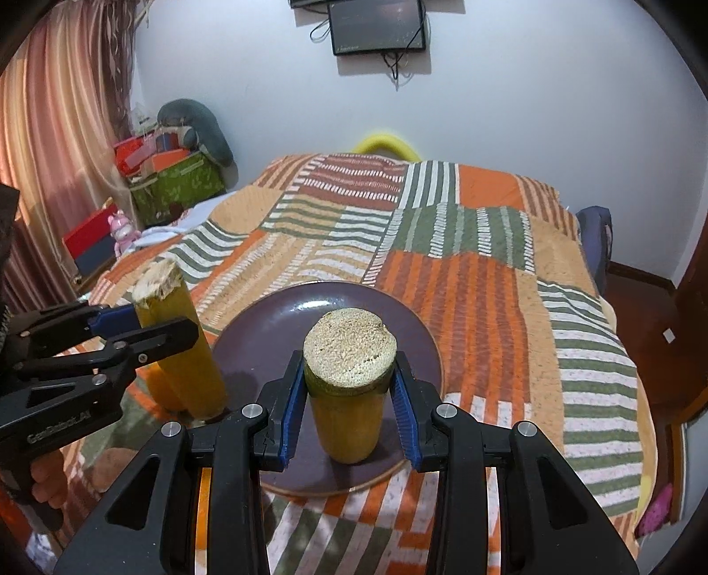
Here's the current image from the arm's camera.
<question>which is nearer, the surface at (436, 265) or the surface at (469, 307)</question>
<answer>surface at (469, 307)</answer>
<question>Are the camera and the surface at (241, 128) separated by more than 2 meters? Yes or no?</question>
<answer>no</answer>
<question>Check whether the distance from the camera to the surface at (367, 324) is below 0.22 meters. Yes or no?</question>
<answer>yes</answer>
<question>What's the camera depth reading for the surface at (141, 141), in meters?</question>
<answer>1.170</answer>
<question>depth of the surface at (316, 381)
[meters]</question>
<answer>0.093</answer>
